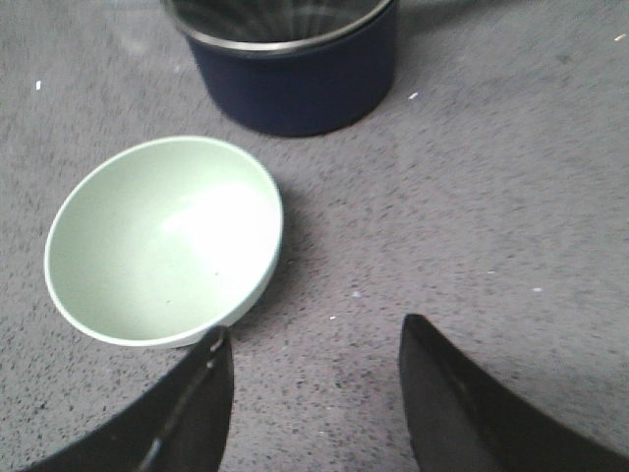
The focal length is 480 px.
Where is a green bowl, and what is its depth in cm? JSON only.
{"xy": [162, 245], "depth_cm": 33.2}
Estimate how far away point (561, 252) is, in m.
0.304
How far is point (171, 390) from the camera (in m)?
0.083
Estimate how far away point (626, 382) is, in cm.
26.2
